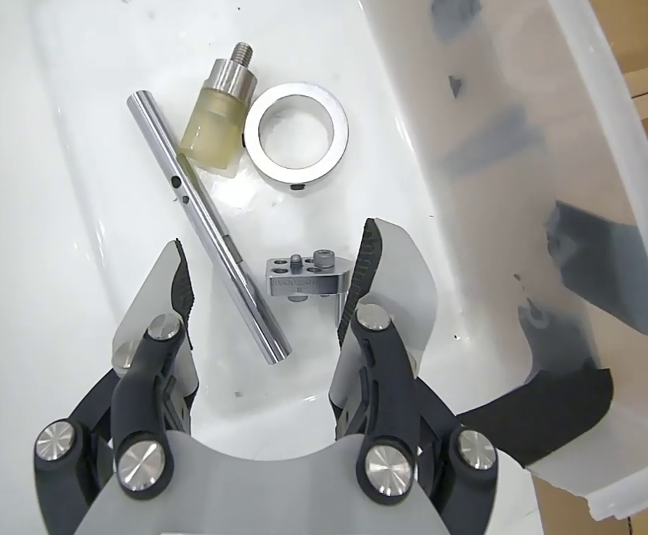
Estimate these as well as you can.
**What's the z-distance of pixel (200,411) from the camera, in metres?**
0.175

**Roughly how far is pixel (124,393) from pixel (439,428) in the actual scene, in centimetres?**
6.8

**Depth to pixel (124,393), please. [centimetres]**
7.0

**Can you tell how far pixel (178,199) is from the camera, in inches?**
6.5

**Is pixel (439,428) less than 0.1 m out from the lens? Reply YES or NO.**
YES

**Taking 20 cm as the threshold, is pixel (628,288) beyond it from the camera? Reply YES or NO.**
NO

